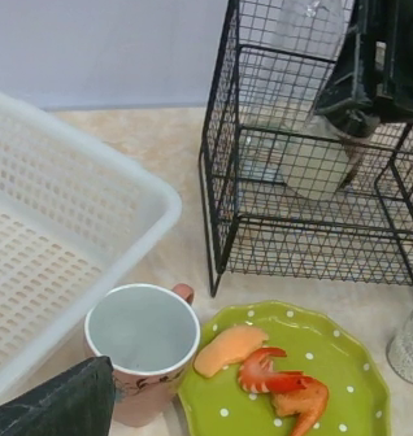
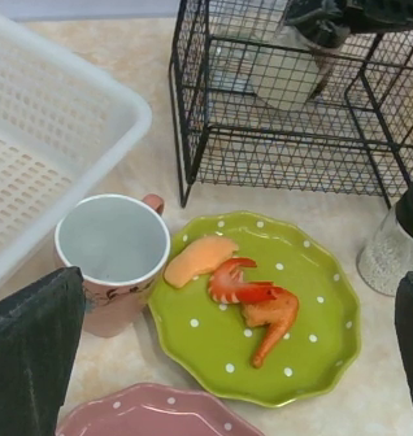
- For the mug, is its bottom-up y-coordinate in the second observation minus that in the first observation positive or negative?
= positive
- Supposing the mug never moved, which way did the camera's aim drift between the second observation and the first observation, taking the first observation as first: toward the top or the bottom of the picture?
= the bottom
